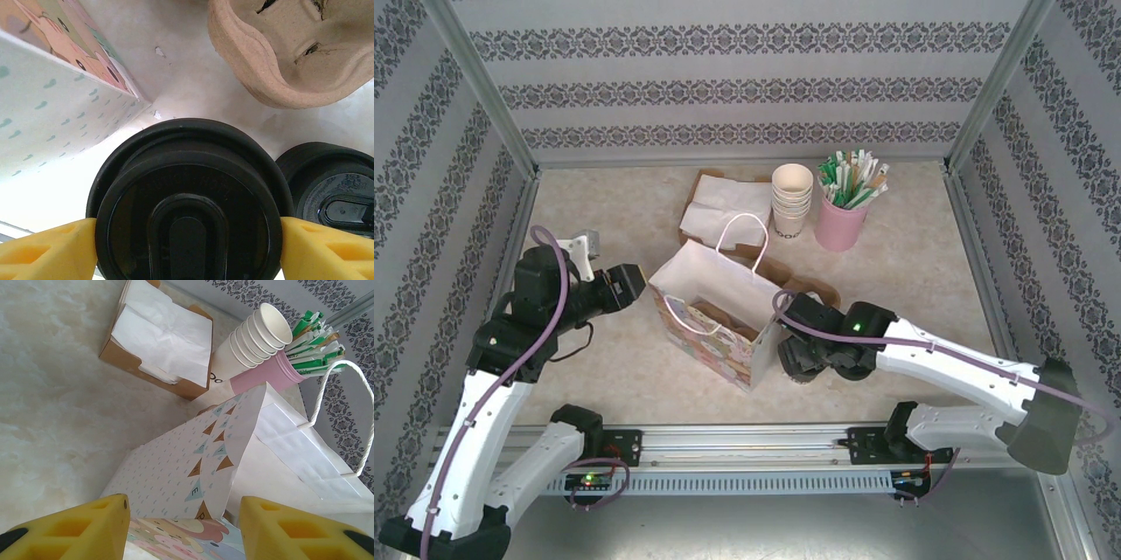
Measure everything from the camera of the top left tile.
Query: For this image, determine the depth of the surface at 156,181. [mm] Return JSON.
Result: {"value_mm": 82}
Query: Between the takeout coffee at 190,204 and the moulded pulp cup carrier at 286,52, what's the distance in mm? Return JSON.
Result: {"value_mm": 130}
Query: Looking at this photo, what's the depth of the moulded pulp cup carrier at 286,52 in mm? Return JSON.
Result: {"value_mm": 155}
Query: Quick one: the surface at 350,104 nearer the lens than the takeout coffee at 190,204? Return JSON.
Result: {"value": false}
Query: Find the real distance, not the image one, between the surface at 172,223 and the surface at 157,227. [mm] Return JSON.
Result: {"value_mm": 6}
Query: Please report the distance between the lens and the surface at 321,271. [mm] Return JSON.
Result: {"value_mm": 64}
